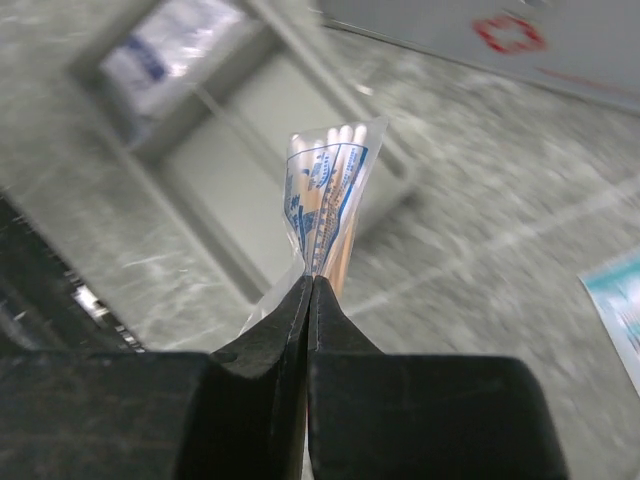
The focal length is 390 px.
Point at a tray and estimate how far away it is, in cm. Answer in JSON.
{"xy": [210, 159], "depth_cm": 29.8}
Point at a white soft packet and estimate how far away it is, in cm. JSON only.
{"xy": [325, 190], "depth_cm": 14.1}
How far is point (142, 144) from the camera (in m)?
0.270
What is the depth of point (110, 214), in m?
0.308
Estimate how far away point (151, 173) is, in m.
0.276
